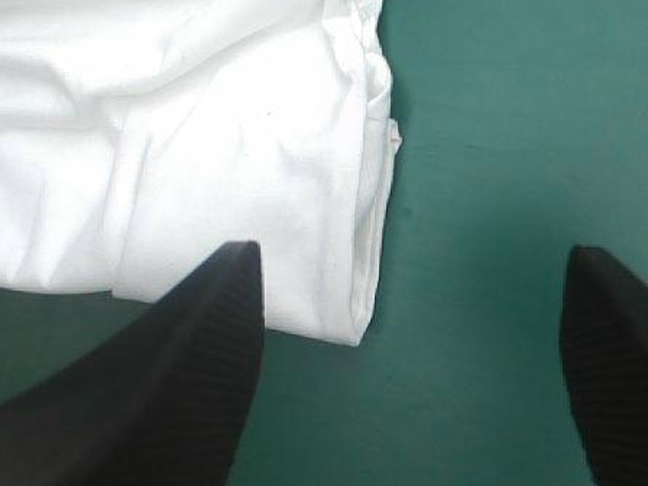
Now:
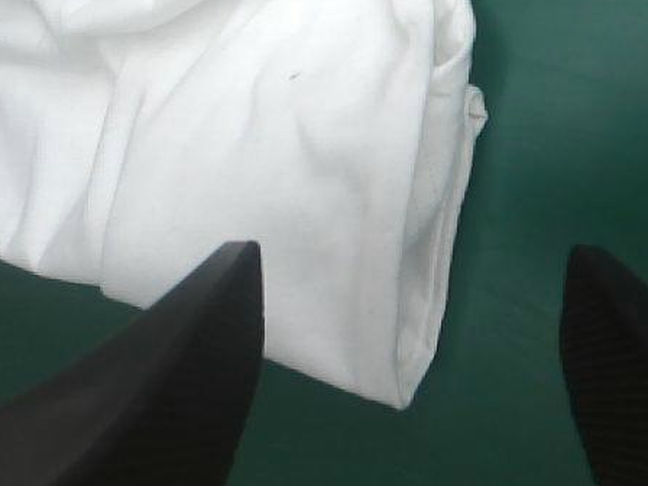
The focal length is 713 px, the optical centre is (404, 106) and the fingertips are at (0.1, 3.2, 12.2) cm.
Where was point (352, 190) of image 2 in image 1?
[318, 182]
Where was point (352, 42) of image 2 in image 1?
[309, 87]
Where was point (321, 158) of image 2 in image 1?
[296, 162]
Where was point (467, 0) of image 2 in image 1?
[385, 60]
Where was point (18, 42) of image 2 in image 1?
[31, 109]
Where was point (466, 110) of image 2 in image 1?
[388, 134]
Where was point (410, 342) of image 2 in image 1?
[355, 304]
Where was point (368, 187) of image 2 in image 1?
[330, 179]
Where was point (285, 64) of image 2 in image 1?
[262, 105]
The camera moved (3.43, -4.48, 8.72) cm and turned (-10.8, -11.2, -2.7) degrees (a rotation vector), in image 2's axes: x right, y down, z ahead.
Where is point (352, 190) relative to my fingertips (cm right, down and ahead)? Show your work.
Same point in image 1: (318, 182)
Lens distortion: small
With the camera's turn undone = (318, 182) rotated by (10.8, 11.2, 2.7) degrees = (458, 46)
Parallax in y = 46 - 190 = -144 px
Pixels from centre = 46 - 106 = -60 px
Depth = (focal length * move down - pixels from centre * move ahead) / parallax = (713 * (-4.48) - (-60) * 8.72) / (-144) = (-3194.24 - (-523.2)) / (-144) = -2671.04 / (-144) = 18.5 cm
Right of the camera = (x - centre x) * depth / focal length = (352 - 404) * 18.5 / 713 = -1.3 cm
Down from the camera = (y - centre y) * depth / focal length = (190 - 106) * 18.5 / 713 = 2.2 cm
From the fingertips = (right, down, depth) - fingertips = (-1.3, 2.2, 18.5) - (0.1, 3.2, 12.2) = (-1.4, -1.0, 6.3) cm
Would closing now pinch that exact spot? no
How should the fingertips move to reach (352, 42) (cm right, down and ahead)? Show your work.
Same point in image 1: (309, 87)
Lens distortion: small
With the camera's turn undone = (309, 87) rotated by (10.8, 11.2, 2.7) degrees = (453, -51)
Parallax in x = 453 - 352 = 101 px
Pixels from centre = 453 - 404 = 49 px
Depth = (focal length * move right - pixels from centre * move ahead) / parallax = (713 * 3.43 - 49 * 8.72) / 101 = (2445.59 - 427.28) / 101 = 2018.31 / 101 = 20.0 cm
Right of the camera = (x - centre x) * depth / focal length = (352 - 404) * 20.0 / 713 = -1.5 cm
Down from the camera = (y - centre y) * depth / focal length = (42 - 106) * 20.0 / 713 = -1.8 cm
From the fingertips = (right, down, depth) - fingertips = (-1.5, -1.8, 20.0) - (0.1, 3.2, 12.2) = (-1.6, -5.0, 7.8) cm
Would closing now pinch that exact spot? no
